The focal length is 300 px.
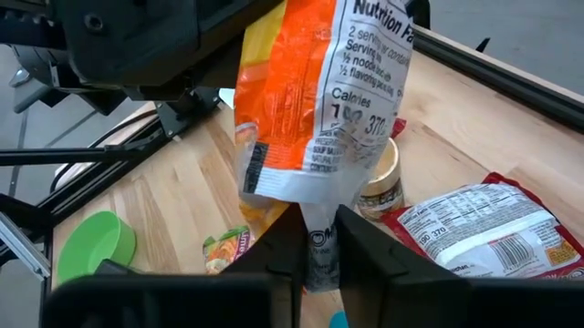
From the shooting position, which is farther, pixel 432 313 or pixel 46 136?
pixel 46 136

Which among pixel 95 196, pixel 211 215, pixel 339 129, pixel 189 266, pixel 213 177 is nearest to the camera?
pixel 339 129

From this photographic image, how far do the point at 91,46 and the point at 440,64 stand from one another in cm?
46.9

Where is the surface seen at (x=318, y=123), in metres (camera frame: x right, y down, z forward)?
(0.007, -0.012, 0.083)

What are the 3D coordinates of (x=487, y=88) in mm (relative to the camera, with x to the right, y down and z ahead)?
(262, -104, 395)

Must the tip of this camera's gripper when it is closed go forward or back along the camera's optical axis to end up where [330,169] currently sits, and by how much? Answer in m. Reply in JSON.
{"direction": "back", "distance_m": 0.025}

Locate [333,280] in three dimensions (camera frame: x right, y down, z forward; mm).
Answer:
(13, 35, 92)

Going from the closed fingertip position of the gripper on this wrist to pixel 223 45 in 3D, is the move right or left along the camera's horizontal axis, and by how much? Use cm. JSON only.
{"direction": "left", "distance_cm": 3.4}

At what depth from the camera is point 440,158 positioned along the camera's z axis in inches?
14.50

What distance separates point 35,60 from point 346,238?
185 mm

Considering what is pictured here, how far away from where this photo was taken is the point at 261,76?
0.297 feet

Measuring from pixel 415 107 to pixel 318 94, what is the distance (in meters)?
0.385

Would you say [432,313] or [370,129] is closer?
[432,313]

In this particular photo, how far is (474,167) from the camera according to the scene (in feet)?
1.142

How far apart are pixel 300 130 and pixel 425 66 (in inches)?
17.51

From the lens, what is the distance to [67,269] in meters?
0.460

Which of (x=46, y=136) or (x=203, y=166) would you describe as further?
(x=46, y=136)

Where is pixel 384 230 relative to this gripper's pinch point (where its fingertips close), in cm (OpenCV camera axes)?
(9.6, 5.5, 23.4)

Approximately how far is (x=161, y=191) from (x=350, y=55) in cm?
51.7

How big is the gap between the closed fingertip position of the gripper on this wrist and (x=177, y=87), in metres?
0.086

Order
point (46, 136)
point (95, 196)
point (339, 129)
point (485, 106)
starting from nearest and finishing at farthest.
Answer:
point (339, 129)
point (485, 106)
point (95, 196)
point (46, 136)

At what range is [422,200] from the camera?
0.351m

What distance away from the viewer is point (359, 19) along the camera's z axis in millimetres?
79

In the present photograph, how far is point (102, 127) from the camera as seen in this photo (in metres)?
2.256

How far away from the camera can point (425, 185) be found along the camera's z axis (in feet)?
1.174

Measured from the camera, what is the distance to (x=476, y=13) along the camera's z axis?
1.689 meters

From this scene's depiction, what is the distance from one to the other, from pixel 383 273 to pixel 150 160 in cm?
60.7
